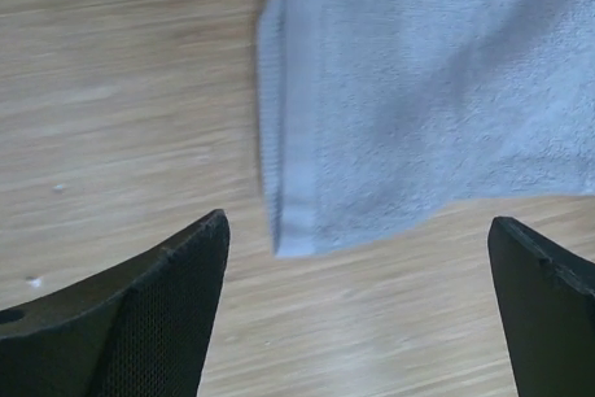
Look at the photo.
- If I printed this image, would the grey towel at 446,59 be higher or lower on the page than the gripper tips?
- In the image, the grey towel at 446,59 appears higher than the gripper tips.
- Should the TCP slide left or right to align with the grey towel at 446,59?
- Looks like right.
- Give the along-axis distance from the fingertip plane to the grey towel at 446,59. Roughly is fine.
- 11 centimeters along the approach axis.
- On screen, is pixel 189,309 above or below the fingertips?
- In the camera image, pixel 189,309 is below the fingertips.
